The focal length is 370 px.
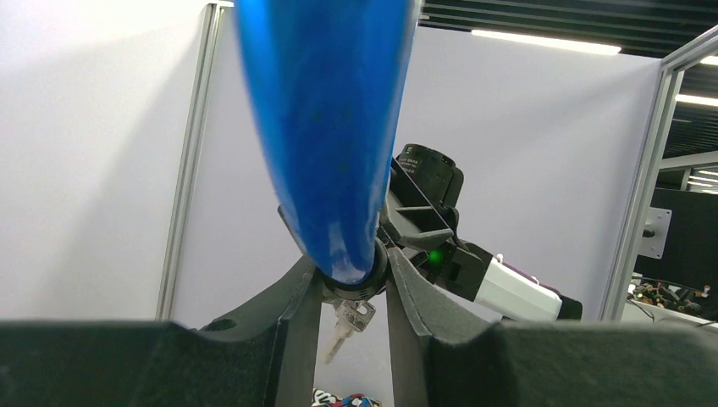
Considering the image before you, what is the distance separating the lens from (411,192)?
0.897ft

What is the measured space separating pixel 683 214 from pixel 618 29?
2327 millimetres

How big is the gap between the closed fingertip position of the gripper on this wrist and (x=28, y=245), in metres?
0.731

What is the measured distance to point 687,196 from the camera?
824mm

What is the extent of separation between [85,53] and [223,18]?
383mm

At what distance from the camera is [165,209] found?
91.8 cm

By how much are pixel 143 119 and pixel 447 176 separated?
2.415ft

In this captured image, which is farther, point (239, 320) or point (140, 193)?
point (140, 193)

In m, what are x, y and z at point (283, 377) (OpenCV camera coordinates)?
(-0.013, 0.029, 0.061)

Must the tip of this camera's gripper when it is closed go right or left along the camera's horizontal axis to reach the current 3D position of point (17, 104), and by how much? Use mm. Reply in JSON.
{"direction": "left", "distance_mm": 534}

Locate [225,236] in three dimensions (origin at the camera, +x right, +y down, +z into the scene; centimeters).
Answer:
(-35.1, 7.4, 94.4)

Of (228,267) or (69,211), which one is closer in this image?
(69,211)

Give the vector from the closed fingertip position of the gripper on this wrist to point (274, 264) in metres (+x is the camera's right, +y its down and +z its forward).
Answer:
(-0.215, 0.124, 0.771)

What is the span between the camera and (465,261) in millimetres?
373

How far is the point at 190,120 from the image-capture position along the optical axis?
0.935m

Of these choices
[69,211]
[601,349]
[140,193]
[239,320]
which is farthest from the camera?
[140,193]

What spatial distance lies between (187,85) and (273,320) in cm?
99.3

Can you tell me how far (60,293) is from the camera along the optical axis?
684mm

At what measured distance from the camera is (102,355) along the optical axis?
3.2cm

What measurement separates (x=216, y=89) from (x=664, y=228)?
3.786 ft

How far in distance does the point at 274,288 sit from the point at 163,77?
3.001ft

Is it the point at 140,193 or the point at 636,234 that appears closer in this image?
the point at 636,234

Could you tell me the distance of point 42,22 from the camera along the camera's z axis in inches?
22.71

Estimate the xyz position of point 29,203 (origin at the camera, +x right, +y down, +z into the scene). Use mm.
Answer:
(-555, -6, 602)

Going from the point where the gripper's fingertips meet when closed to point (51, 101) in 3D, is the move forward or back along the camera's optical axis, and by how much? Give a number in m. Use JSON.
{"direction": "forward", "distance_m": 0.460}

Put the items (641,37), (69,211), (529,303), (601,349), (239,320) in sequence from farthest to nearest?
(641,37)
(69,211)
(529,303)
(239,320)
(601,349)

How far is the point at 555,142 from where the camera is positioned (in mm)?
799
